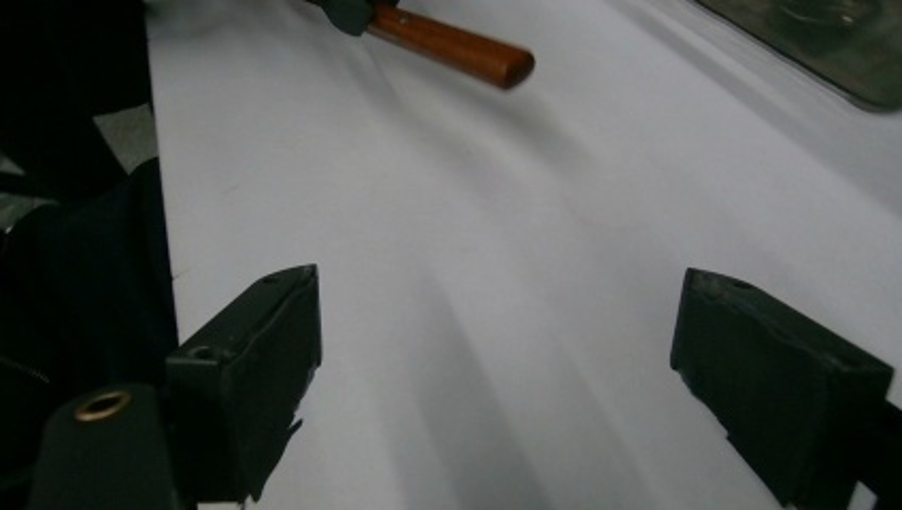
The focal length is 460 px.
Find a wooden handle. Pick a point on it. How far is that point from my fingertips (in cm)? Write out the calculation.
Where the fingertips would meet: pixel (486, 290), depth: about 11.2 cm
Wooden handle: pixel (458, 49), depth: about 16.7 cm
Ahead = object depth - fingertip depth = 16.7 - 11.2 = 5.5 cm
Right of the fingertips: about -0.6 cm
Down from the fingertips: about -8.3 cm
Distance = sqrt(ahead^2 + right^2 + down^2) = sqrt(5.5^2 + (-0.6)^2 + (-8.3)^2) = 10.0 cm
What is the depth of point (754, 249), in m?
0.148
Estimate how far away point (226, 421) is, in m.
0.062
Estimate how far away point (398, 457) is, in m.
0.133
